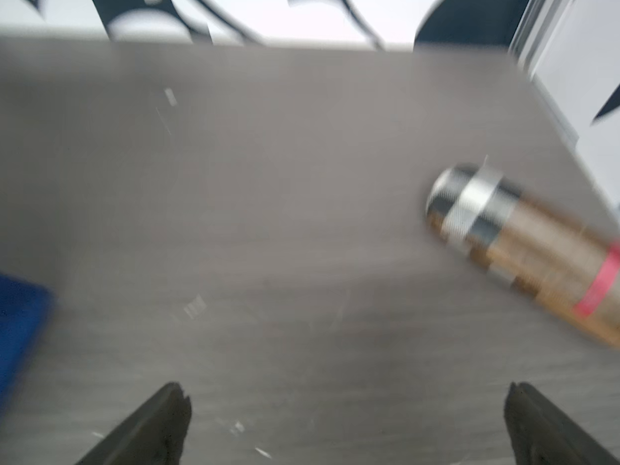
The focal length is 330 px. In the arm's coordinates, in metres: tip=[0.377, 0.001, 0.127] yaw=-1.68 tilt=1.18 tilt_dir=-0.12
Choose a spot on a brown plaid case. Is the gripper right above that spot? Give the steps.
Brown plaid case: at (581, 273)
Where the gripper would land: (350, 454)
Gap right in the image ≈ 0.140 m
Gap up in the image ≈ 0.086 m
Image right, in the arm's axes = (cos(yaw), sin(yaw)) = (cos(-1.68), sin(-1.68)) = (-0.109, -0.994)
Image up, in the arm's axes = (-sin(yaw), cos(yaw)) = (0.994, -0.109)
Move = gap right × image right + gap up × image up = 0.140 × (-0.109, -0.994) + 0.086 × (0.994, -0.109) = (0.070, -0.149) m
New position = tip + move = (0.377, 0.001) + (0.070, -0.149) = (0.447, -0.148) m
Distance to move = √(0.070² + (-0.149)²) = 0.165 m
Lined up (within 0.02 m)? 0.165 ≥ 0.02, so no
